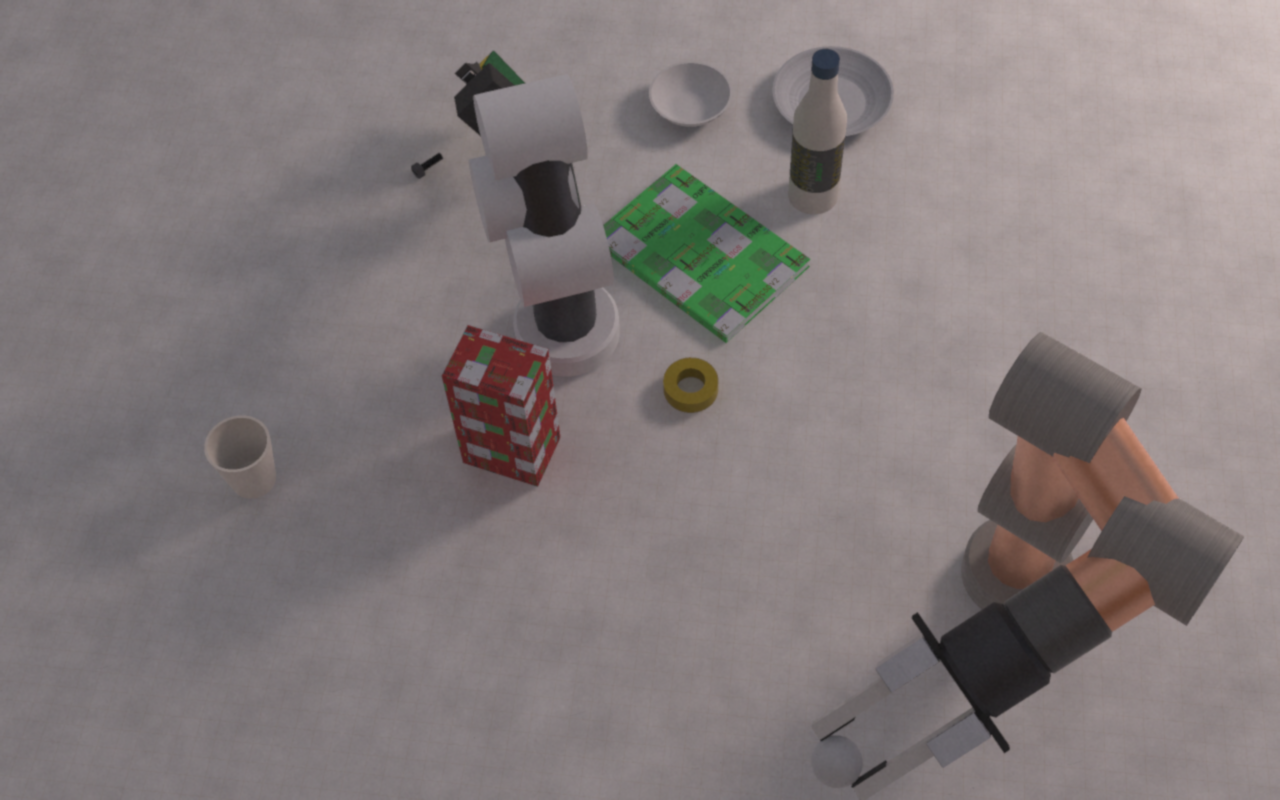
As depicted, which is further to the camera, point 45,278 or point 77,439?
point 45,278

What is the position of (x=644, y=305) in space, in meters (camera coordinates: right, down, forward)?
(0.005, -0.109, 1.881)

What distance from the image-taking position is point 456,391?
164.4cm

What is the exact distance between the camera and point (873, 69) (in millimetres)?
2036

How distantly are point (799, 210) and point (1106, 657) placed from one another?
2.088ft

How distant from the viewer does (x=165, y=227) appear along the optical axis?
196.2cm

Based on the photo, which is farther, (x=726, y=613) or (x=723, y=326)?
(x=723, y=326)

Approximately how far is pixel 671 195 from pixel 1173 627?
2.456 ft

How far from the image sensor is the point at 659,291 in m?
1.886

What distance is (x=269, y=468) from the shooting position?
173.3 centimetres

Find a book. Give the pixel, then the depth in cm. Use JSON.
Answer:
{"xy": [702, 252], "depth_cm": 189.9}

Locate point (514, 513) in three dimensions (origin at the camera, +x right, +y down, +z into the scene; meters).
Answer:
(-0.134, 0.121, 1.743)

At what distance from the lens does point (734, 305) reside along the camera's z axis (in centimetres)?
185.8

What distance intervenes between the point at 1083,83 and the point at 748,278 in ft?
1.718

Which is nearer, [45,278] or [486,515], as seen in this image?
[486,515]

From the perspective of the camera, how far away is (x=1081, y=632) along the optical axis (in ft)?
4.214

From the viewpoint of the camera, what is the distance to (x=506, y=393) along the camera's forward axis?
1614mm

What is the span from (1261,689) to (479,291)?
3.092 feet
